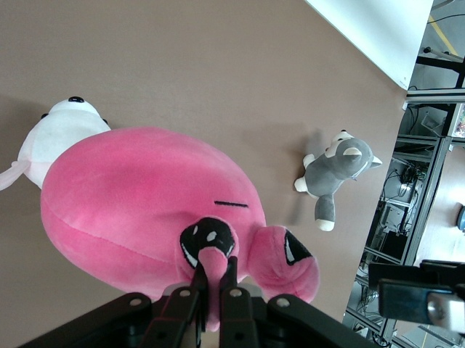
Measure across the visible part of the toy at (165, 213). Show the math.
Actual size ≈ 14.3 cm
Opposite edges: (41, 211), (263, 215)
Size in pixels = √((263 − 41)² + (215 − 211)²) = 222 px
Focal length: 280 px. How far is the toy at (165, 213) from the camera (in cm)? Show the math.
Depth = focal length × actual size / size in pixels = 280 × 14.3 / 222 = 18.0 cm
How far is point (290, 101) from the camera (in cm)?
71.2
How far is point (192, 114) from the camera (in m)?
0.557
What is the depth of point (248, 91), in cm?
62.8
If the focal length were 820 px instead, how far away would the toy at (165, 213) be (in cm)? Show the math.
Depth = focal length × actual size / size in pixels = 820 × 14.3 / 222 = 52.8 cm
